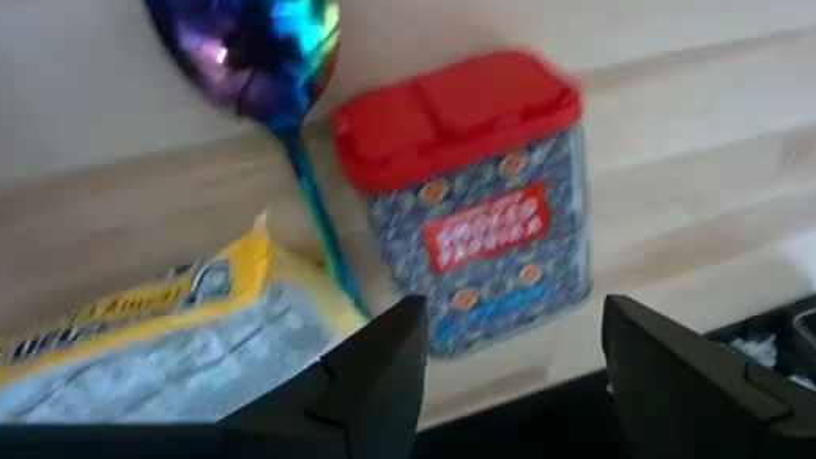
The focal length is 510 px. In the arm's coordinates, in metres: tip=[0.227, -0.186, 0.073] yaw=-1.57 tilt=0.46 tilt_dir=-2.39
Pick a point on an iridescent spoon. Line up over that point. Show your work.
Iridescent spoon: pixel (241, 7)
Spot straight below the gripper: (462, 208)
Offset right in the image ≈ -0.045 m
Offset up in the image ≈ 0.049 m
Image right, in the arm's axes = (cos(yaw), sin(yaw)) = (cos(-1.57), sin(-1.57)) = (0.001, -1.000)
Image up, in the arm's axes = (-sin(yaw), cos(yaw)) = (1.000, 0.001)
Move = offset right · image right + offset up · image up = -0.045 · (0.001, -1.000) + 0.049 · (1.000, 0.001) = (0.049, 0.045) m
New position = tip + move = (0.227, -0.186) + (0.049, 0.045) = (0.276, -0.141) m
Length of the move = √(0.049² + 0.045²) = 0.067 m
Already lined up (within 0.02 m)? 0.067 ≥ 0.02, so no
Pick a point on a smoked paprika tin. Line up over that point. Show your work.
Smoked paprika tin: pixel (459, 141)
Spot straight below the gripper: (462, 208)
Offset right in the image ≈ -0.001 m
Offset up in the image ≈ 0.020 m
Image right, in the arm's axes = (cos(yaw), sin(yaw)) = (cos(-1.57), sin(-1.57)) = (0.001, -1.000)
Image up, in the arm's axes = (-sin(yaw), cos(yaw)) = (1.000, 0.001)
Move = offset right · image right + offset up · image up = -0.001 · (0.001, -1.000) + 0.020 · (1.000, 0.001) = (0.020, 0.001) m
New position = tip + move = (0.227, -0.186) + (0.020, 0.001) = (0.247, -0.185) m
Length of the move = √(0.020² + 0.001²) = 0.02002 m
Already lined up (within 0.02 m)? 0.02002 ≥ 0.02, so no
